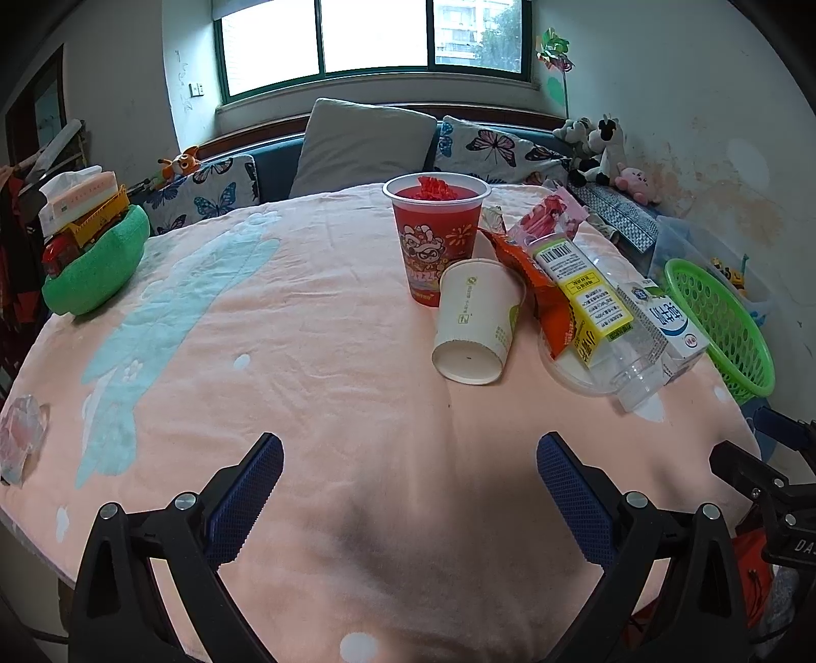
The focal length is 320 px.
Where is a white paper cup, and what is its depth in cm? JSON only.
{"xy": [483, 296], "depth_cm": 22.1}
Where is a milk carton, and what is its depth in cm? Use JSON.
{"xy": [669, 328], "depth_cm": 21.8}
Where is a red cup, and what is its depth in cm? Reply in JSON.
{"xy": [437, 231], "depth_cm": 23.4}
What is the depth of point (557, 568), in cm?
13.8
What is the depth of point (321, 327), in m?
0.287
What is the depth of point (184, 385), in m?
0.246
